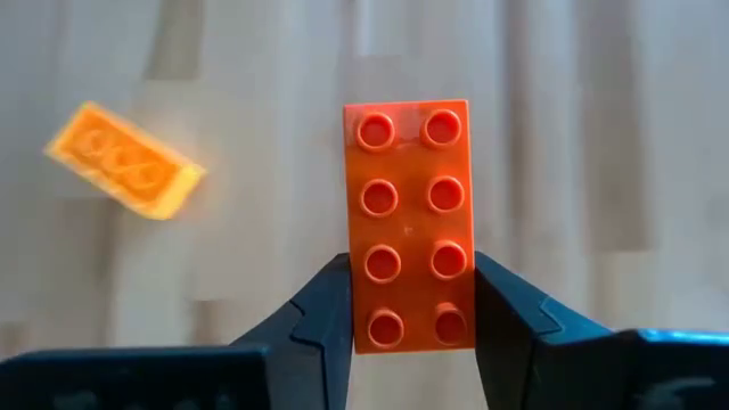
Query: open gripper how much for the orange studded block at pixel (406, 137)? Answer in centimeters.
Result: 3.1
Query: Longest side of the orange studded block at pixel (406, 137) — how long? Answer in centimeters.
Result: 6.1
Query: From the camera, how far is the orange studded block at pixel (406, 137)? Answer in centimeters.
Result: 9.1
